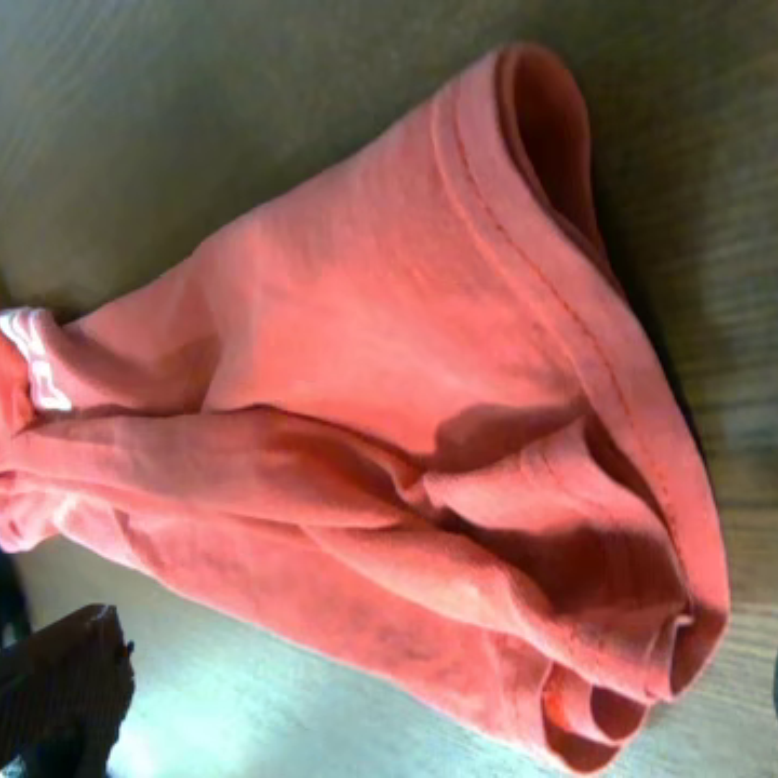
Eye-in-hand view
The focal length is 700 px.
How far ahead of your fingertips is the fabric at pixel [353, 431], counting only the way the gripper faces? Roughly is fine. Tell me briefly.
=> Close to 9 cm.
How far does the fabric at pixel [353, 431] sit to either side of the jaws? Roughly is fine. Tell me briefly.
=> 3 cm left or so.
